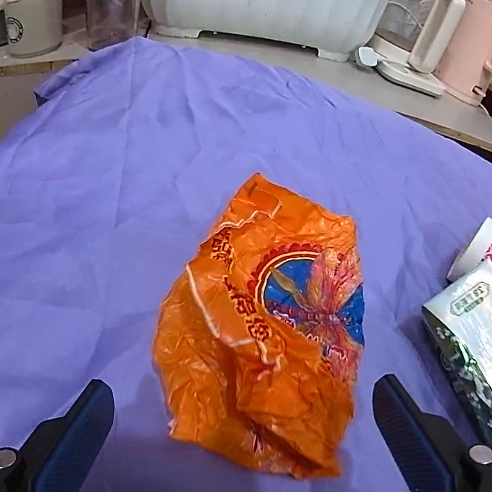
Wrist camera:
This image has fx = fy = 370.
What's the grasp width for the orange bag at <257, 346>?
94mm
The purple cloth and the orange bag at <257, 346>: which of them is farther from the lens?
the purple cloth
